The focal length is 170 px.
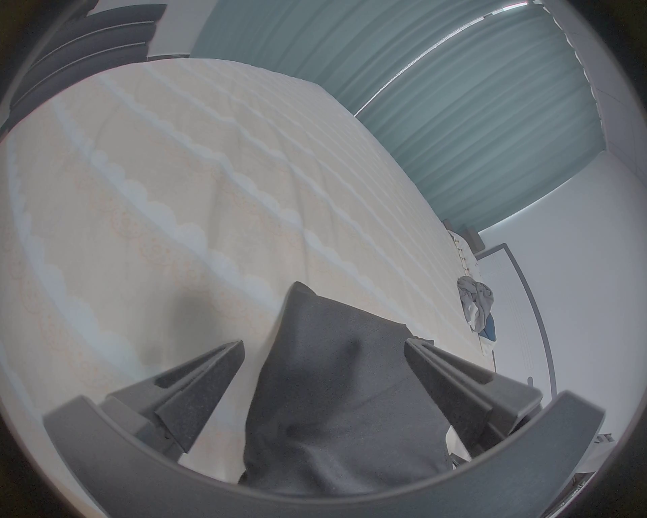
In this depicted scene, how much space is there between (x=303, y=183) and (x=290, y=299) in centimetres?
14.3

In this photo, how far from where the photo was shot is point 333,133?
0.387m

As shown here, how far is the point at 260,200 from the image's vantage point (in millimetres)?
146

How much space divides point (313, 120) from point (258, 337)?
0.457m

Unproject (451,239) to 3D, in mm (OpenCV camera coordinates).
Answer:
(1076, -167, 1236)

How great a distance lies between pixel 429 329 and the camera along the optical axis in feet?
0.886

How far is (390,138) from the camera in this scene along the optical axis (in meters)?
1.149

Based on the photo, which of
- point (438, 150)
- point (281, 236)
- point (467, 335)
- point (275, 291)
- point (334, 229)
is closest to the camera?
point (275, 291)

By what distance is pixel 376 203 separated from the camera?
334 mm

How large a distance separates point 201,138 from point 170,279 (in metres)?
0.141

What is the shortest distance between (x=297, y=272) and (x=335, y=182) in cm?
17.9

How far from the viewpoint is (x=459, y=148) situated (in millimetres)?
1017

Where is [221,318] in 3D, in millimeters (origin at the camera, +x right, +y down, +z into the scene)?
(-58, 34, 90)

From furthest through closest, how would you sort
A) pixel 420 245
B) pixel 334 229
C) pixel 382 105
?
pixel 382 105, pixel 420 245, pixel 334 229

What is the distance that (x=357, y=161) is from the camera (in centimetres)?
38.8

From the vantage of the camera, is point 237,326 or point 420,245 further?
point 420,245

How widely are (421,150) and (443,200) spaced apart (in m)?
0.539

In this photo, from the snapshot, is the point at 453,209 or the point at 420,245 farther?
the point at 453,209

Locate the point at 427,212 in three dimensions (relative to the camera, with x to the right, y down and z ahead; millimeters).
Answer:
(596, -267, 871)

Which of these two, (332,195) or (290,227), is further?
(332,195)

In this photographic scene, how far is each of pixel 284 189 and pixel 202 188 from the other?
82 mm

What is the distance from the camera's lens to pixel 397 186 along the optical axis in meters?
0.578

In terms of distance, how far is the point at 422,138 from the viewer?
1.072m
